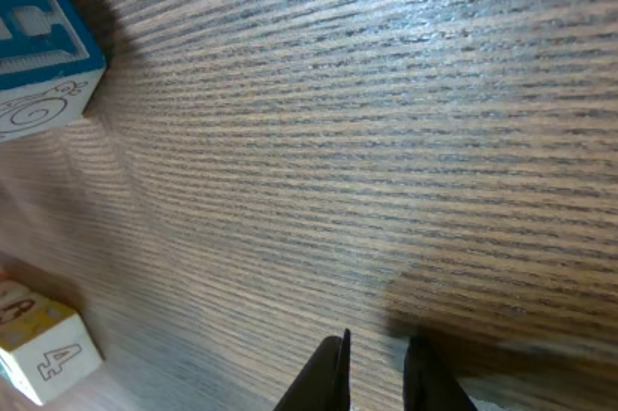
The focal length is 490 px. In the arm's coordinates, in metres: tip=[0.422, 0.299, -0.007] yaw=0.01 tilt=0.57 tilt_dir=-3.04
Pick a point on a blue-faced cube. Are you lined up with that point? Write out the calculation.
Blue-faced cube: at (5, 63)
Going straight down, the gripper lands at: (393, 339)
Error right in the image: about -0.085 m
Error up in the image: about 0.050 m
Image right, in the arm's axes = (cos(yaw), sin(yaw)) = (cos(0.01), sin(0.01)) = (1.000, 0.010)
Image up, in the arm's axes = (-sin(yaw), cos(yaw)) = (-0.010, 1.000)
Move = error right * image right + error up * image up = -0.085 * (1.000, 0.010) + 0.050 * (-0.010, 1.000) = (-0.086, 0.049) m
New position = tip + move = (0.422, 0.299) + (-0.086, 0.049) = (0.336, 0.348) m
Distance to move = sqrt((-0.086)^2 + 0.049^2) = 0.099 m
Lined up (within 0.02 m)? 0.099 >= 0.02, so no
